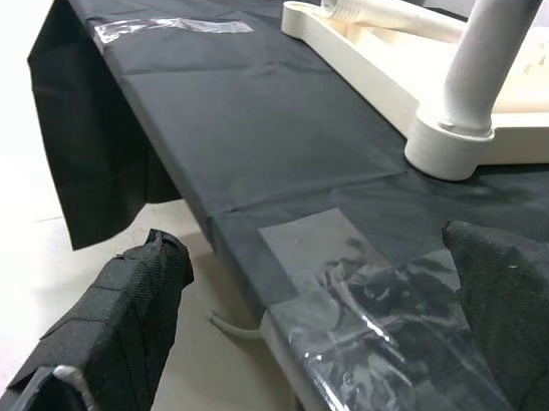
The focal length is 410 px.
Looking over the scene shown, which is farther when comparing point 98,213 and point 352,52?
point 98,213

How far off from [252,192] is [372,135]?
127 mm

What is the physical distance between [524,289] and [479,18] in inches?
8.55

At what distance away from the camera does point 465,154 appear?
26.3 cm

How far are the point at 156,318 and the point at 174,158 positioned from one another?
18.3 centimetres

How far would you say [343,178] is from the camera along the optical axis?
0.845 ft

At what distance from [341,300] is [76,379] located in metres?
0.136

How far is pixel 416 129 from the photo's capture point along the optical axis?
0.911 ft

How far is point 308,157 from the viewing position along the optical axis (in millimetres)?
272

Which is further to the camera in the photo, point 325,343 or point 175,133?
point 175,133

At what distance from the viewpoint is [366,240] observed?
21.5 cm

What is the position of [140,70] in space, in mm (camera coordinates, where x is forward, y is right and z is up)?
(342, -113, 113)

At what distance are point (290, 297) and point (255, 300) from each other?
0.016 metres

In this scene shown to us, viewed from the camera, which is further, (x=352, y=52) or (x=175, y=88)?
(x=352, y=52)

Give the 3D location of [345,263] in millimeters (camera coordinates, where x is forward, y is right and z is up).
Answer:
(199, 35, -28)

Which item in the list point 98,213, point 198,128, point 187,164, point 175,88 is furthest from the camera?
point 98,213

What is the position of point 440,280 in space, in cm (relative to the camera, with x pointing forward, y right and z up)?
(19.9, 8.2, -3.7)

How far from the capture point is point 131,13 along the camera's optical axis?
18.37 inches

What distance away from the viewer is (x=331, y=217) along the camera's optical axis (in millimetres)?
226

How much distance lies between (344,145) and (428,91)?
8.2cm

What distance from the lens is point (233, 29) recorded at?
0.471 meters

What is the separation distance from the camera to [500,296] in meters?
0.078

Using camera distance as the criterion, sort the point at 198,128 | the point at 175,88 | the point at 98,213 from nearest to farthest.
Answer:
the point at 198,128 < the point at 175,88 < the point at 98,213
